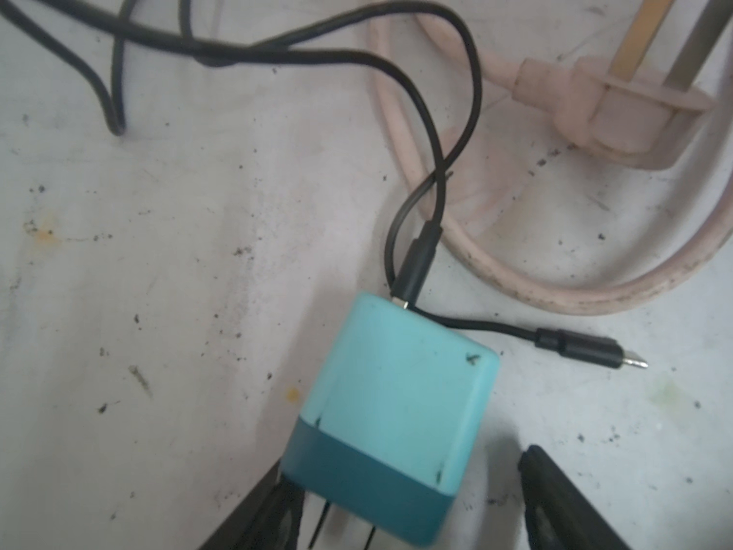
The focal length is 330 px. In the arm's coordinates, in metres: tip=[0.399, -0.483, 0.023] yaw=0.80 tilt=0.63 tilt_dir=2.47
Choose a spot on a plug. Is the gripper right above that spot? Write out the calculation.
Plug: pixel (394, 405)
Spot straight below the gripper: (412, 471)
Offset right in the picture ≈ -0.003 m
Offset up in the picture ≈ 0.021 m
Picture right, in the arm's axes = (cos(yaw), sin(yaw)) = (cos(0.80), sin(0.80)) = (0.697, 0.717)
Picture up, in the arm's axes = (-sin(yaw), cos(yaw)) = (-0.717, 0.697)
Move = offset right × picture right + offset up × picture up = -0.003 × (0.697, 0.717) + 0.021 × (-0.717, 0.697) = (-0.017, 0.012) m
Goal = tip + move = (0.399, -0.483) + (-0.017, 0.012) = (0.382, -0.471) m
Distance to move = √((-0.017)² + 0.012²) = 0.021 m
Lined up (within 0.02 m)? 0.021 ≥ 0.02, so no
